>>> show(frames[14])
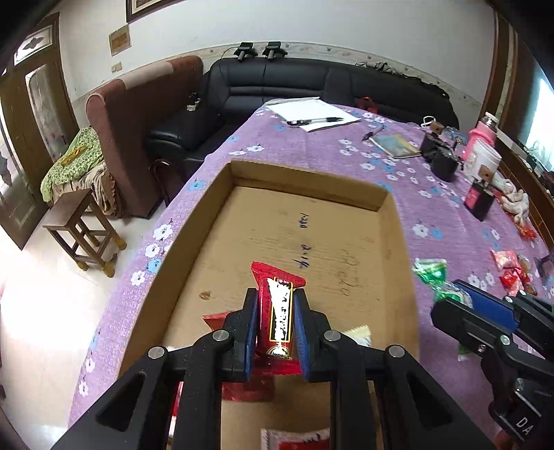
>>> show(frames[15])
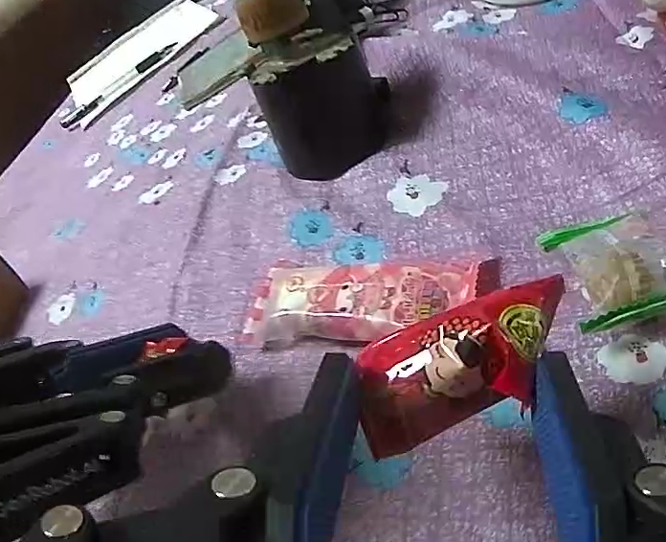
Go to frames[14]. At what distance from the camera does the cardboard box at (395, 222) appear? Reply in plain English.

20.1 cm.

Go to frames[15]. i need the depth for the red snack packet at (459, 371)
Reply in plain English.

The camera is 11.6 cm from the red snack packet at (459, 371).

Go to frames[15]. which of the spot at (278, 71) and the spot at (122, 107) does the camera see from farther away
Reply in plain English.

The spot at (122, 107) is further.

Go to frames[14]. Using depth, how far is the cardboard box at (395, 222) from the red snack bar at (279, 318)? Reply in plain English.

Around 16.9 cm.

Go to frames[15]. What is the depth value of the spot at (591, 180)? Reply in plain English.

About 20.0 cm from the camera.

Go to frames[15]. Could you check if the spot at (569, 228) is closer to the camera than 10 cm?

No

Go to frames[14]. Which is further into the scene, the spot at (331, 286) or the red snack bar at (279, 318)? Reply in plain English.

I think the spot at (331, 286).

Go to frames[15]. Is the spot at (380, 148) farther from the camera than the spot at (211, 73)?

No

